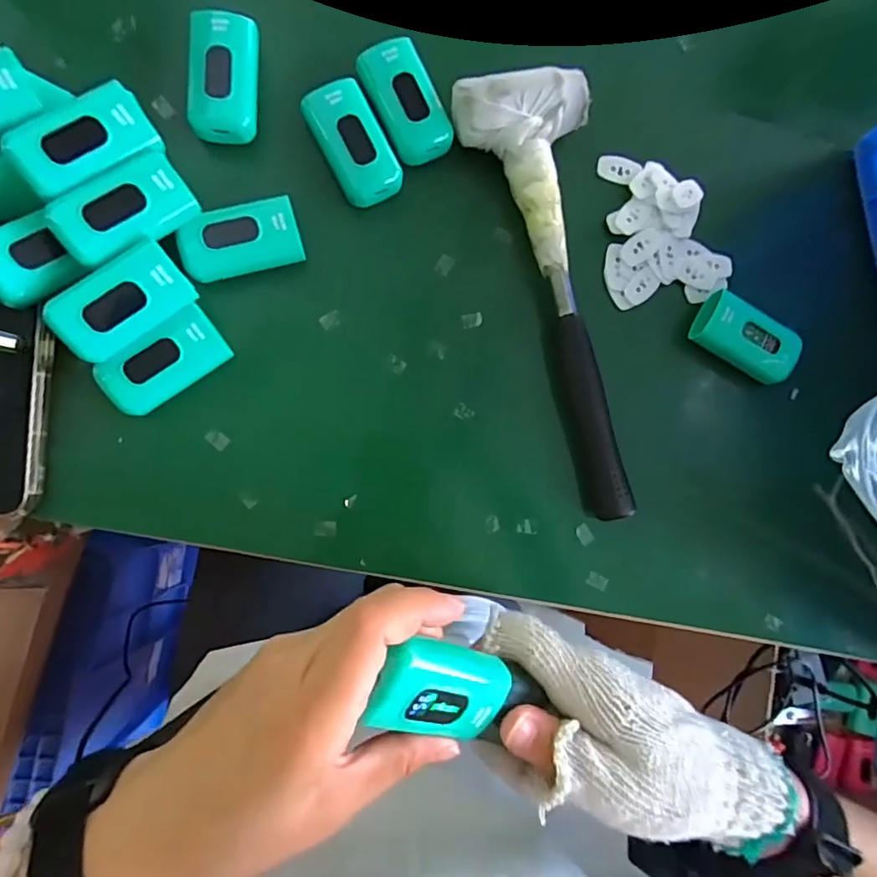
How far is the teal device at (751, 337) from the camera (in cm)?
34.8
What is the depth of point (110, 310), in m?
0.266
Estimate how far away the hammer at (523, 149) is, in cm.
32.8
